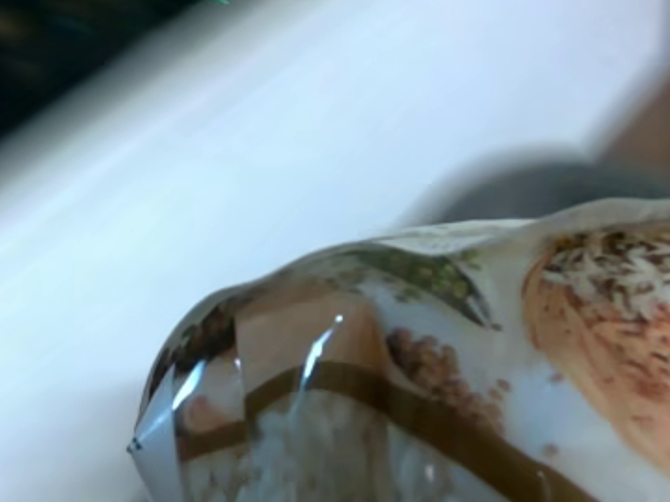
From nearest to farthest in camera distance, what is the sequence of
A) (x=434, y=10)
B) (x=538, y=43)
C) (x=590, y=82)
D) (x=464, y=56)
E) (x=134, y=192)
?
1. (x=134, y=192)
2. (x=434, y=10)
3. (x=464, y=56)
4. (x=538, y=43)
5. (x=590, y=82)

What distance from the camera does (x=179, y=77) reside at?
393 millimetres

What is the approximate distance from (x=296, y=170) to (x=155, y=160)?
0.397 feet

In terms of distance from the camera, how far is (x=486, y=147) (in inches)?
25.80

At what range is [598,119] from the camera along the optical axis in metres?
0.804

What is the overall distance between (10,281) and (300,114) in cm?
23.3

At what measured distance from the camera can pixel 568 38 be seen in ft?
2.295

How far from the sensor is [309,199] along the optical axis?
0.494m

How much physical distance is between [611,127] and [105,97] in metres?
0.651

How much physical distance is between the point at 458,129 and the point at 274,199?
236 millimetres

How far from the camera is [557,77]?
0.707 meters

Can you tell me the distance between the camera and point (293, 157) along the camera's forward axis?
46.6cm

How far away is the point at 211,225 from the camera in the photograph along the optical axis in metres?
0.432

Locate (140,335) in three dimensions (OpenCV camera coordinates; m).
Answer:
(-0.137, 0.060, 0.417)

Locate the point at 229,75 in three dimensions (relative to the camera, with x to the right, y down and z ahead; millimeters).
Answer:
(-71, -117, 407)

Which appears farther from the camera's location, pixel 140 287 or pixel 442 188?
pixel 442 188

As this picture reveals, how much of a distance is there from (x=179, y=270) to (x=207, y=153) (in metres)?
0.084

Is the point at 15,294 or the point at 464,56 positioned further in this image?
the point at 464,56

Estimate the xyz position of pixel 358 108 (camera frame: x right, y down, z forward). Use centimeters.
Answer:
(1.8, -11.5, 49.8)

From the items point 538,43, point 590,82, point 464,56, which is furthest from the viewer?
point 590,82

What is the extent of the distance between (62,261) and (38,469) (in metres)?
0.147

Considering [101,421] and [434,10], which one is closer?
[101,421]

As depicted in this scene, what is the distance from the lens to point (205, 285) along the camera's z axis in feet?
1.460
